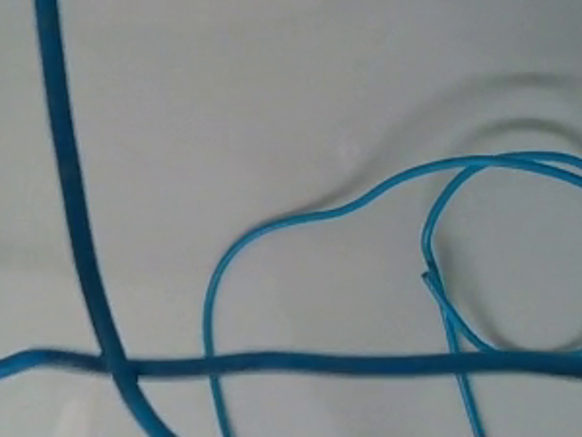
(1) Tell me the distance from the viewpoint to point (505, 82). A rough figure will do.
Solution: about 156 millimetres
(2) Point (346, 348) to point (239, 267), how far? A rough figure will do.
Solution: about 30 millimetres
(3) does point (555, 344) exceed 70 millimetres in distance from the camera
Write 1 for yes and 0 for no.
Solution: 1
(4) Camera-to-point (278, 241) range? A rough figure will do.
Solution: about 175 millimetres
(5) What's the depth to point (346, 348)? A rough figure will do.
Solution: about 175 millimetres
